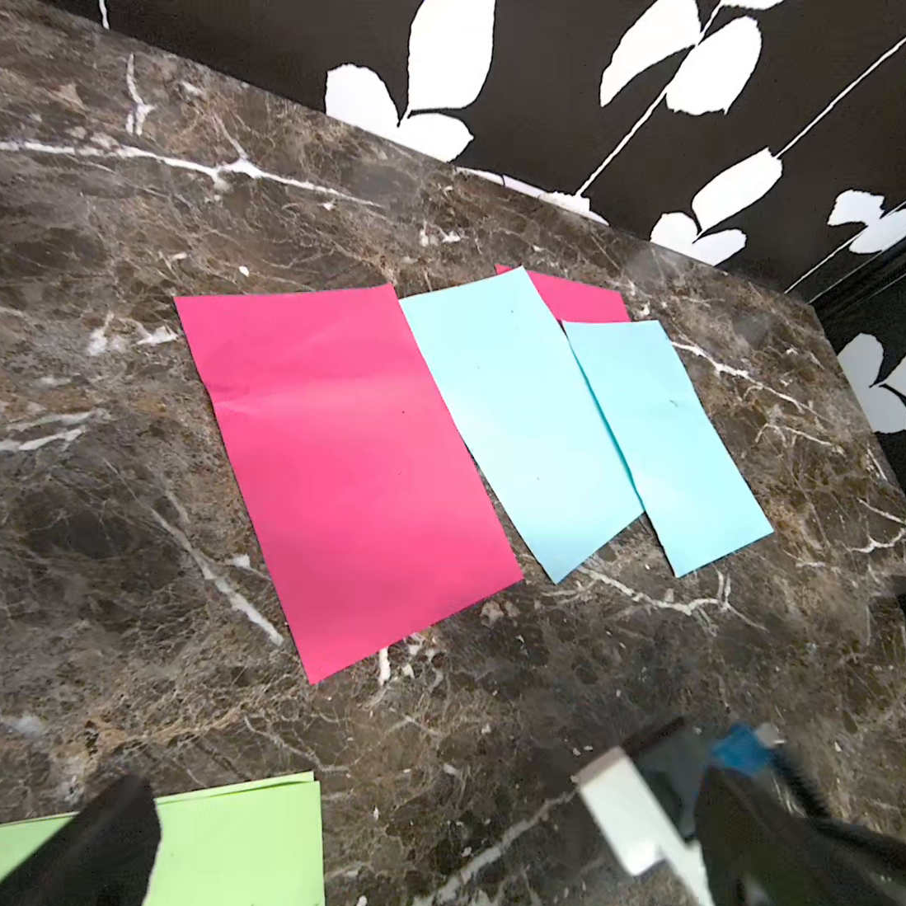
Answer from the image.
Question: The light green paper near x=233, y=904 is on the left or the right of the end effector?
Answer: Left

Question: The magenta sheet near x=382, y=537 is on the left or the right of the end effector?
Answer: Left

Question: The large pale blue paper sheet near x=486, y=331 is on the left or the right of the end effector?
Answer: Right

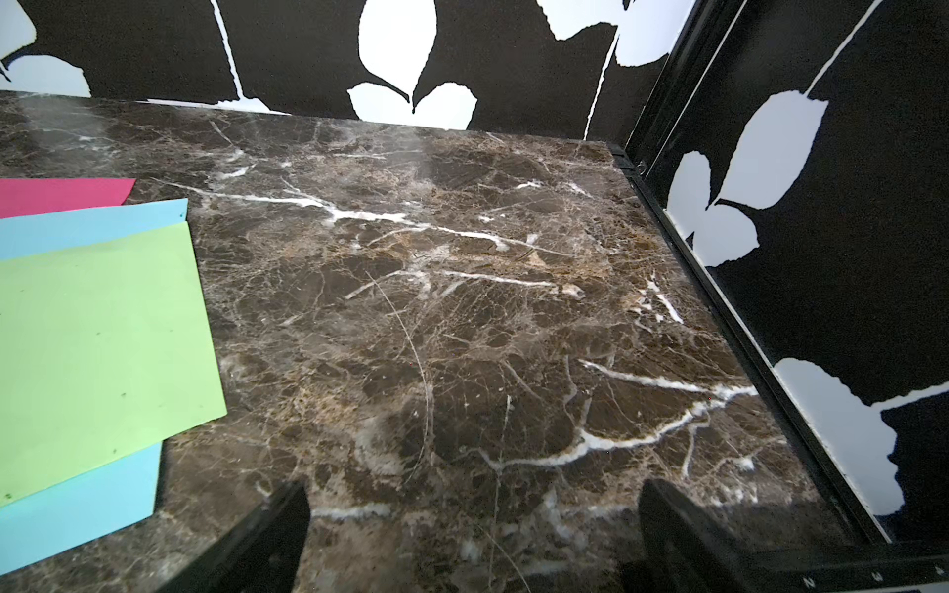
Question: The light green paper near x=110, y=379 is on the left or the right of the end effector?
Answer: Left

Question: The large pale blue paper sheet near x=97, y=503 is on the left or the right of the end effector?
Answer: Left

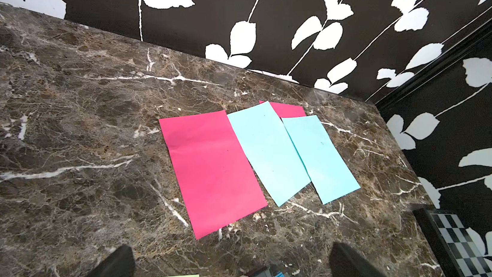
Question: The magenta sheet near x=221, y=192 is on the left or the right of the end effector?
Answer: Left

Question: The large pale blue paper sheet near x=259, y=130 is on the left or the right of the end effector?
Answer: Right

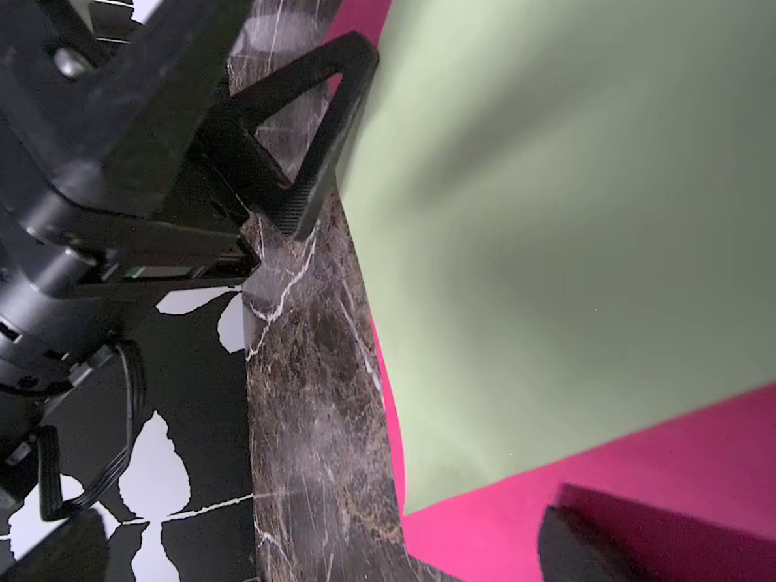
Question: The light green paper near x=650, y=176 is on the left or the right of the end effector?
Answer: Right

